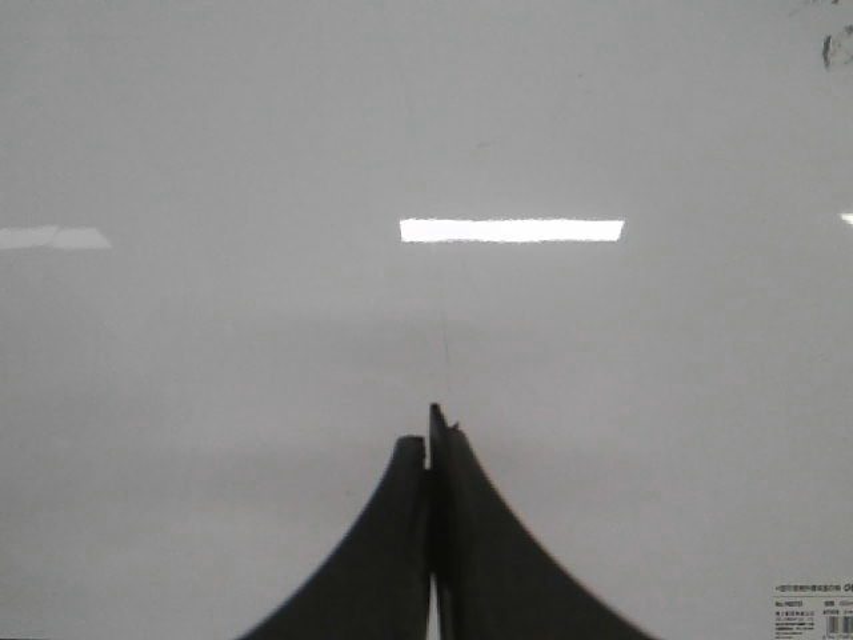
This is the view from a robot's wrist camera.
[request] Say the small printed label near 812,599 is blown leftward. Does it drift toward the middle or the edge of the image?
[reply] the middle
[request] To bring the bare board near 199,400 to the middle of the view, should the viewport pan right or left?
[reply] left
